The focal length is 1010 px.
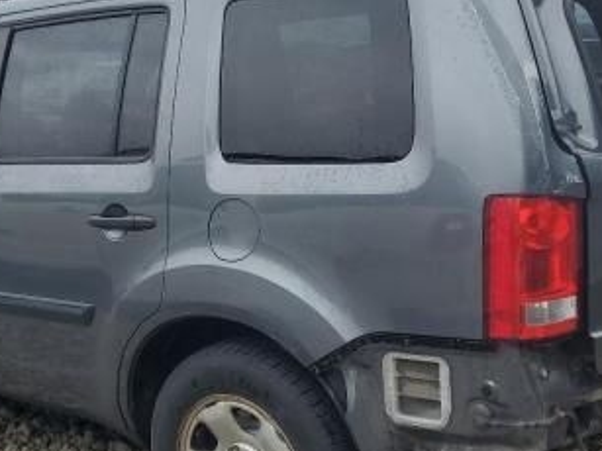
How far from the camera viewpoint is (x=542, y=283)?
2387 millimetres

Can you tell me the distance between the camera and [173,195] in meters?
2.89

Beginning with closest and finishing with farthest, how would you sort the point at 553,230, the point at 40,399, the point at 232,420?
the point at 553,230 → the point at 232,420 → the point at 40,399

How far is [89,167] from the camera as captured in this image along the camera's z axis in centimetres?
314

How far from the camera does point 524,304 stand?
2.37m

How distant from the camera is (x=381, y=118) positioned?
2569 millimetres

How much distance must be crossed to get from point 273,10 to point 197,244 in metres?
0.68

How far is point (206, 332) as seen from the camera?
2.97 metres

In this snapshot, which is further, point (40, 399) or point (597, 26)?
point (40, 399)

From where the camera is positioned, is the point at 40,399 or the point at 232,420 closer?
the point at 232,420

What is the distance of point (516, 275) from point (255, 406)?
84 cm

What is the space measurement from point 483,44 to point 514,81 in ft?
0.41

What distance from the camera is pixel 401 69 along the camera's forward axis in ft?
8.39

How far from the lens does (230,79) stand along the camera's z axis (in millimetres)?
2873

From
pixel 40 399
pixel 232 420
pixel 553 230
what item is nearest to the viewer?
pixel 553 230

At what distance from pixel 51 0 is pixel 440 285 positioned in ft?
5.97

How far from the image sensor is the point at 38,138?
3359mm

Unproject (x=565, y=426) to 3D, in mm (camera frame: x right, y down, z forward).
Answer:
(644, 490, 2489)

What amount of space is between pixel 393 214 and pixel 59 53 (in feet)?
4.81

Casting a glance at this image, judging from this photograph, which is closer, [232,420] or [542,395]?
[542,395]

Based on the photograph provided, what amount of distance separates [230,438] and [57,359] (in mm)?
780

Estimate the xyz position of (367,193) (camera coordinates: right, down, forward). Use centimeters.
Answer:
(16, -8, 253)

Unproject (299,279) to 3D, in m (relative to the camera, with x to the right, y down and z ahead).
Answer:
(-0.01, 0.14, 2.65)
